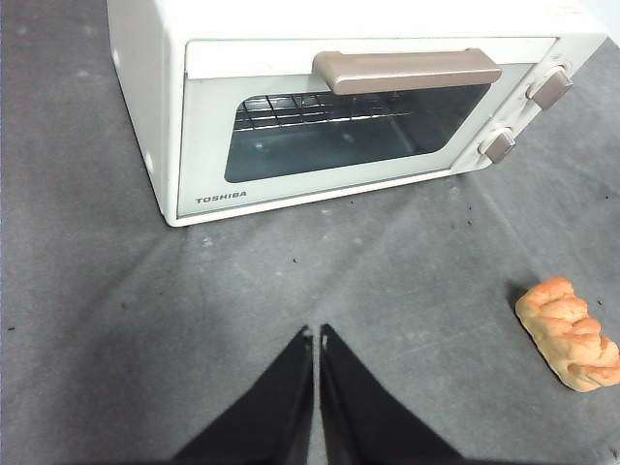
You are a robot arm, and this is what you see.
### The gripper must shift which way to line up with the bread at (582, 356), left or right? Reply in plain English.
Should be right.

### Which way and how far, horizontally and vertically, to line the fingers up with the handle at (369, 73)? [centimetres] Reply in plain English.
Move 3.0 centimetres to the right and 6.9 centimetres up.

### Range to the handle at (369, 73)? [centimetres] Reply in plain English.
Looks like 25.6 centimetres.

